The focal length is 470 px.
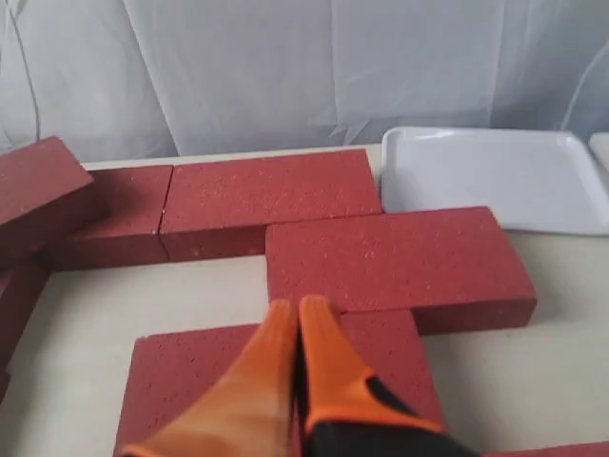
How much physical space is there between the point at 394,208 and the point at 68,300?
375mm

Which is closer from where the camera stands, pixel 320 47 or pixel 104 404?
pixel 104 404

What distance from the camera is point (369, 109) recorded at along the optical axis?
2.212 ft

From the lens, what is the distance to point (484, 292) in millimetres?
413

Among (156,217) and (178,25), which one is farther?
(178,25)

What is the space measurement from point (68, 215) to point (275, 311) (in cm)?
44.3

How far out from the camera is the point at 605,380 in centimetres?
40.0

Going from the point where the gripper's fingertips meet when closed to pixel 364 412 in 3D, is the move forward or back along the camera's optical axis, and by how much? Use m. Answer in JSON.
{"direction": "back", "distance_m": 0.050}

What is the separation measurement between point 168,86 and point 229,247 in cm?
26.8

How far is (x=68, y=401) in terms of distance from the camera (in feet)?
1.370

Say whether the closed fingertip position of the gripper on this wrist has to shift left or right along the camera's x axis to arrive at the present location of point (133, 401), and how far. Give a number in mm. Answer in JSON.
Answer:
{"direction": "left", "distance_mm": 129}

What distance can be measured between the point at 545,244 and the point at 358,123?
0.303 m

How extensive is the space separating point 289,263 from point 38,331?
0.858ft

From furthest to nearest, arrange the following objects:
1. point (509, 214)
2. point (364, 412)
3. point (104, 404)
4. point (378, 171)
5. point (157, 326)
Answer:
point (378, 171) > point (509, 214) > point (157, 326) > point (104, 404) > point (364, 412)

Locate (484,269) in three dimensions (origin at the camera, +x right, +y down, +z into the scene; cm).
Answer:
(16.6, 5.6, 43.0)

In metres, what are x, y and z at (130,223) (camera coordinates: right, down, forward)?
(-0.185, 0.016, 0.504)

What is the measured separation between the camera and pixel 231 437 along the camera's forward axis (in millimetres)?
62

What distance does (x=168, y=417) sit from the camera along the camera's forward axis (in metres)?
0.351

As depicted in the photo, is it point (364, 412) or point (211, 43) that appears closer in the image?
point (364, 412)

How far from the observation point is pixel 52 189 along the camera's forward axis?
0.477 metres

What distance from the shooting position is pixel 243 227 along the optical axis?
1.618ft

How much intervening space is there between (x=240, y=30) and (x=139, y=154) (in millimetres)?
259

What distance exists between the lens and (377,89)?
0.652 metres

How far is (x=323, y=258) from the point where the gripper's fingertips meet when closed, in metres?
0.333

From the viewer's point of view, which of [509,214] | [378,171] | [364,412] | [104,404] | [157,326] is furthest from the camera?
[378,171]

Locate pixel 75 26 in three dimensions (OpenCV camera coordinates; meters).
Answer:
(-0.282, -0.226, 0.586)

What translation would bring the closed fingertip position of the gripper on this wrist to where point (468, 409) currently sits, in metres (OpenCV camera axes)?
(0.137, 0.134, 0.270)
